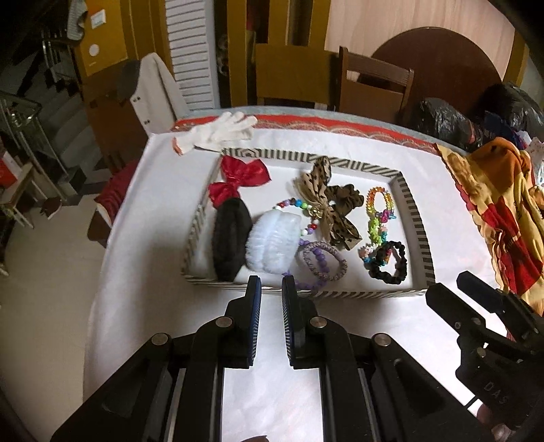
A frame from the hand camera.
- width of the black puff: 41mm.
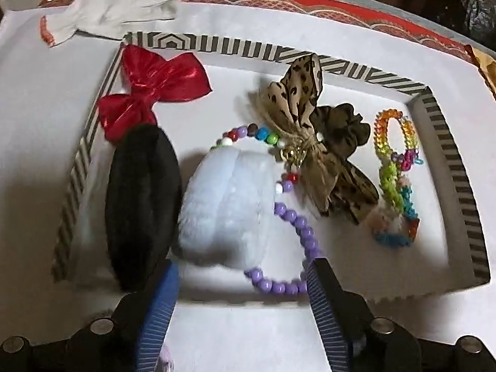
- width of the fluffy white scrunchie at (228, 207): 56mm.
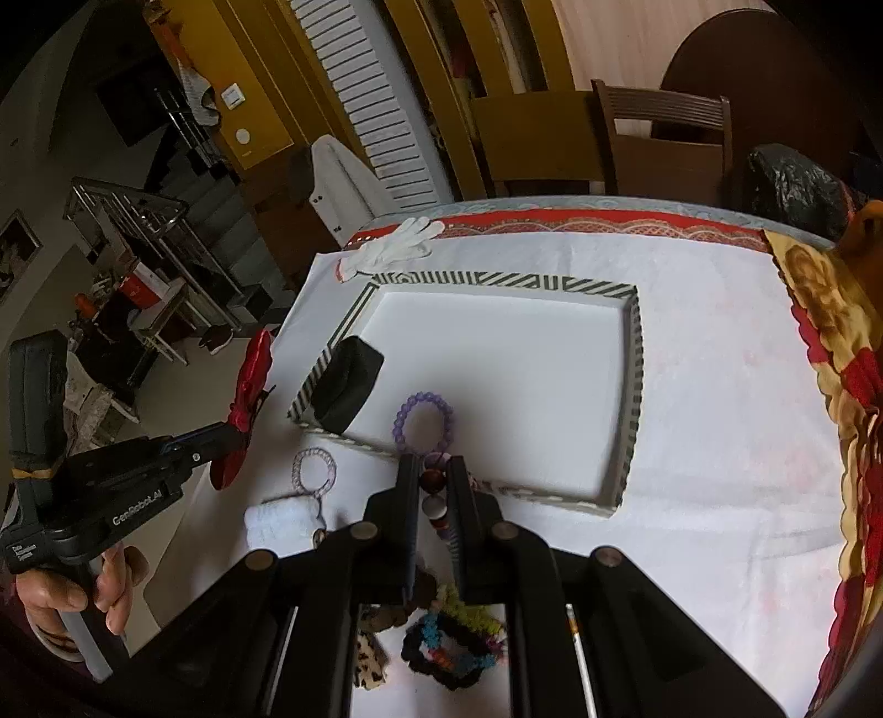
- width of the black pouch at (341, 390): 53mm.
